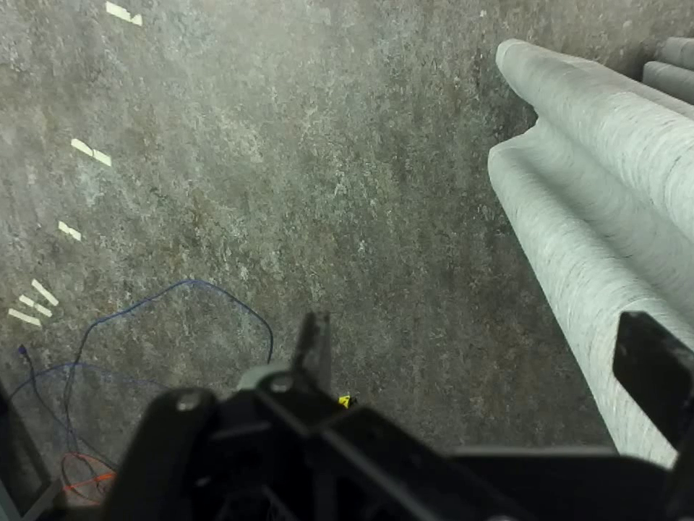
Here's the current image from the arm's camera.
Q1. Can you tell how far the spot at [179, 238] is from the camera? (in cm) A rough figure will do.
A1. Around 157 cm.

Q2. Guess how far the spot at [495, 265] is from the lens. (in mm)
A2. 1399 mm or so.

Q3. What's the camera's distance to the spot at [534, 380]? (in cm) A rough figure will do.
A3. It's roughly 149 cm from the lens.

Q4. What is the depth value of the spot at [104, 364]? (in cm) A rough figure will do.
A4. The camera is 181 cm from the spot at [104, 364].

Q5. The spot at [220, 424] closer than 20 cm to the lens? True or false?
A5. true

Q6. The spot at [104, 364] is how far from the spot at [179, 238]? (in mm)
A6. Roughly 579 mm.

